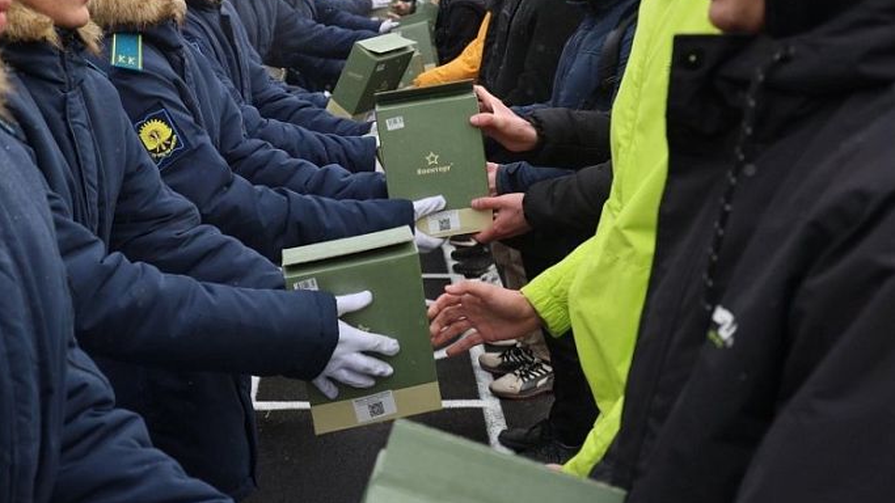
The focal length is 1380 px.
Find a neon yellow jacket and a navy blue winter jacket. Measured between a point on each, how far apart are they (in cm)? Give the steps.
Neon yellow jacket: pixel (628, 212), depth ≈ 154.2 cm
Navy blue winter jacket: pixel (157, 270), depth ≈ 191.6 cm
Gap in the image plane ≈ 60.0 cm
Depth gap = 191.6 − 154.2 = 37.4 cm
Straight-line distance = √(gap in the image plane² + depth gap²) = √(60.0² + 37.4²) = 70.7 cm
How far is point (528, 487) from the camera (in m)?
1.06
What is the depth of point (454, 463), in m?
1.05
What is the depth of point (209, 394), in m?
2.12
